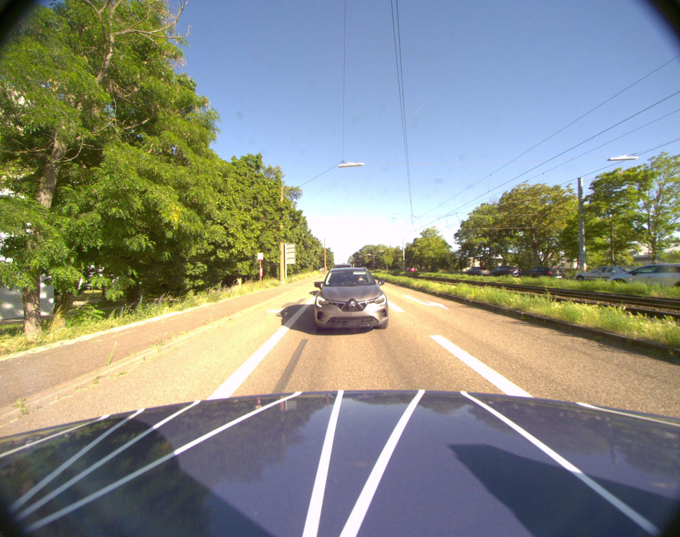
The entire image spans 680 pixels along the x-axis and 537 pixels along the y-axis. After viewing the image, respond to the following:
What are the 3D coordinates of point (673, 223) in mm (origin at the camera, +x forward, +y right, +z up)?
(25210, 35071, 5024)

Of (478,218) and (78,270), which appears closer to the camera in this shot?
(78,270)

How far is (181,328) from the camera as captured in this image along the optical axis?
707cm

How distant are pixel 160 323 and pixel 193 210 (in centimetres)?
386

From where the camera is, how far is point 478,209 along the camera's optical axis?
144 feet

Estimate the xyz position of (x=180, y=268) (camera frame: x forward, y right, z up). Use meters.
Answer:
(10.59, -7.15, 0.10)

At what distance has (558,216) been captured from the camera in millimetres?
30271

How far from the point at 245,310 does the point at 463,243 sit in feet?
156

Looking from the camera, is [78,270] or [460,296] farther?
[460,296]

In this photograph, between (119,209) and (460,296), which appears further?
(460,296)

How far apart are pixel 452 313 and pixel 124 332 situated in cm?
1013

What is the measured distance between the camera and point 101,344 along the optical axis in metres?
5.69

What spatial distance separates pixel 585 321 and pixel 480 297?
4099 mm

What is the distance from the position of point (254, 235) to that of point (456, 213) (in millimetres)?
20168

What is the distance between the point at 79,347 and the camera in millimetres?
5537

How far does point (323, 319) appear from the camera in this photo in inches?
209

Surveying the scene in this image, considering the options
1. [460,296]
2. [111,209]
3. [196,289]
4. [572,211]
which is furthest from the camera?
[572,211]

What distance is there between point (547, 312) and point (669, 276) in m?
11.8

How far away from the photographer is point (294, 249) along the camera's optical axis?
99.5 ft

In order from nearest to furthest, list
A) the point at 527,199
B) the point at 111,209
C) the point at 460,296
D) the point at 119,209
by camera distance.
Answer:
the point at 119,209 → the point at 111,209 → the point at 460,296 → the point at 527,199

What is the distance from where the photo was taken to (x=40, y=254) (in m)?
5.54

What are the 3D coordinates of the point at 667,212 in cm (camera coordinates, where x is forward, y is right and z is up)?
(2291, 3131, 561)

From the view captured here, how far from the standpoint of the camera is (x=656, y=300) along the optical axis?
31.6ft
